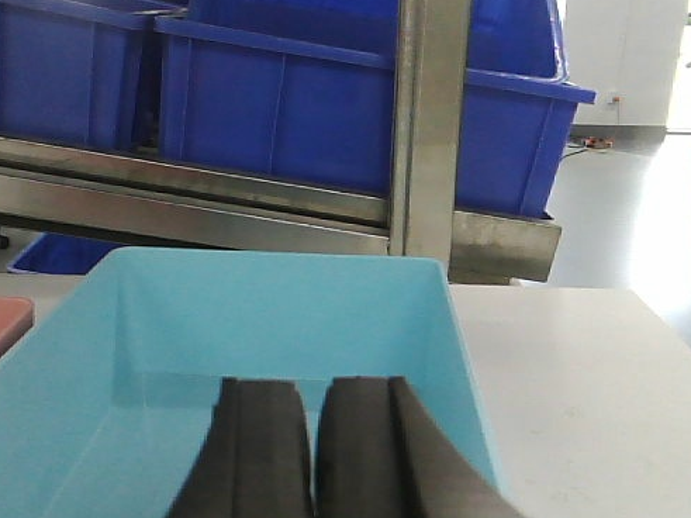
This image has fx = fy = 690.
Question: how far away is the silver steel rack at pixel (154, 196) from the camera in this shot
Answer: 0.725 meters

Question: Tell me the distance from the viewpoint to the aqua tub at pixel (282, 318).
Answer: 0.500 meters

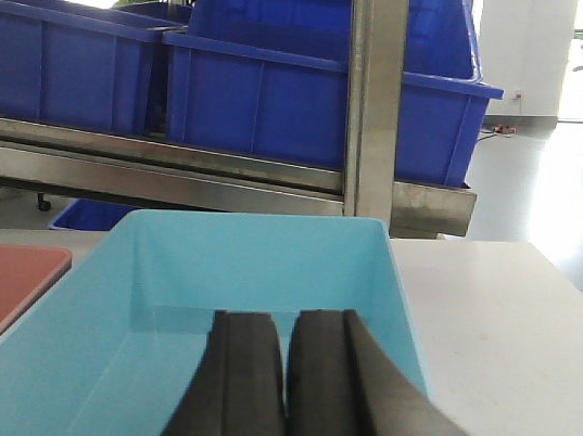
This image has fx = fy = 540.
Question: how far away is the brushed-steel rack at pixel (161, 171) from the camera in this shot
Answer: 0.725 meters

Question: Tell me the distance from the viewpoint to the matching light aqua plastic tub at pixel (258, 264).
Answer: 0.501 meters

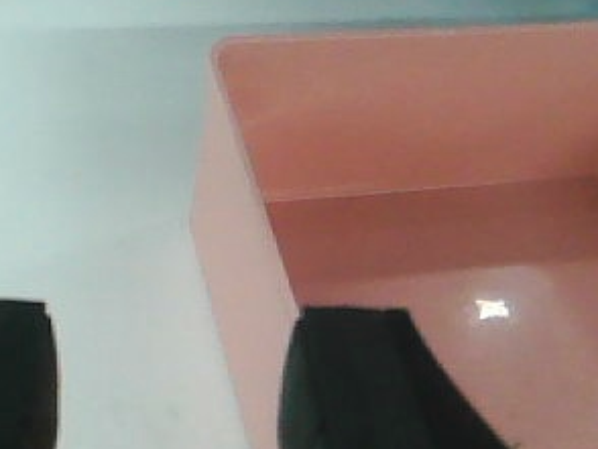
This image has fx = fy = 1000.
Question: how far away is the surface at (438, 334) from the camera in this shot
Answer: 0.440 meters

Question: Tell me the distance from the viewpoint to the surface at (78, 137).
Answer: 0.446 meters

